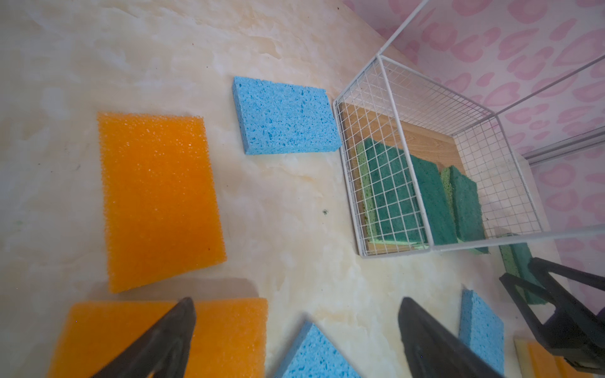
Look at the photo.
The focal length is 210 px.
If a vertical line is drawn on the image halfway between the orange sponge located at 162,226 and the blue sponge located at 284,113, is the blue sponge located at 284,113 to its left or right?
Right.
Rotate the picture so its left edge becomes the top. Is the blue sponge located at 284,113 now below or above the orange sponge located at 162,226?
Below.
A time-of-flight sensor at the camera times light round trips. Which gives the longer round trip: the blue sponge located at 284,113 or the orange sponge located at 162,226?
The blue sponge.
